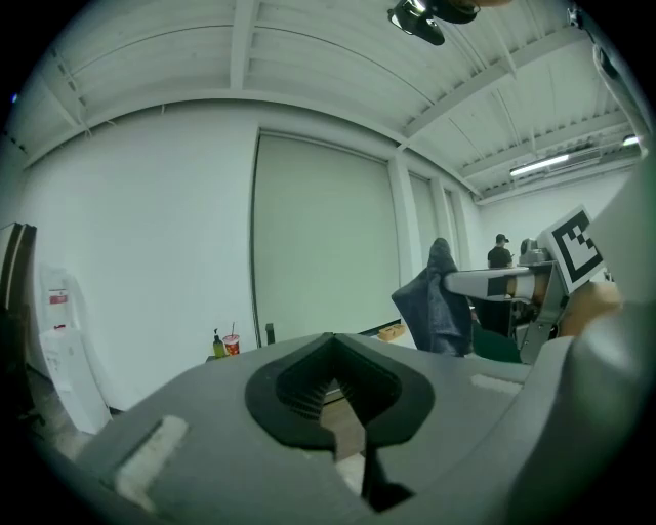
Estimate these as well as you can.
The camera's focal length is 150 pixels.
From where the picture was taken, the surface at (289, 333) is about 113 centimeters away.
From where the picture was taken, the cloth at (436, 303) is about 16 centimeters away.
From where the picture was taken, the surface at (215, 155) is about 80 centimeters away.
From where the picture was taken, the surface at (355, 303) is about 138 centimeters away.
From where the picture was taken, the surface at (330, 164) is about 135 centimeters away.
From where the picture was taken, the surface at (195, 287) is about 74 centimeters away.
